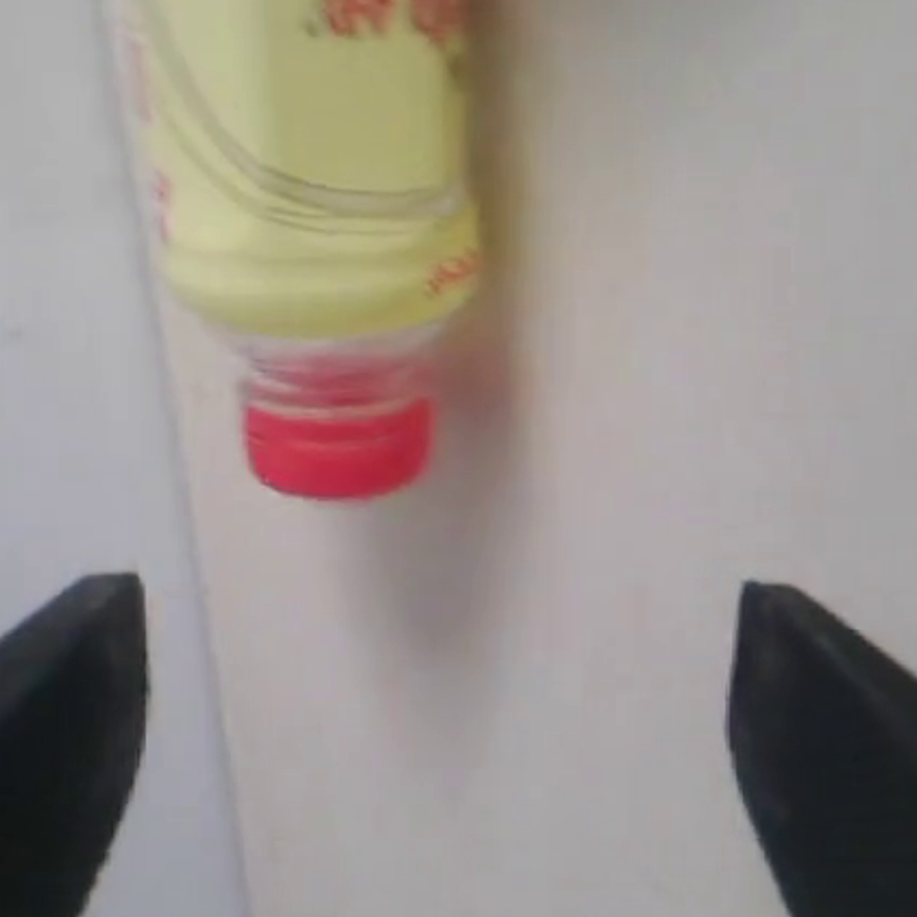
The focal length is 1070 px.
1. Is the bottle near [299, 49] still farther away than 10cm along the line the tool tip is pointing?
Nope
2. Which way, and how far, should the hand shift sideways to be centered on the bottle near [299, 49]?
Left: 2.4cm
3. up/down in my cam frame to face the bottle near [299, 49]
Up
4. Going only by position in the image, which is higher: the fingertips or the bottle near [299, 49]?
The bottle near [299, 49]
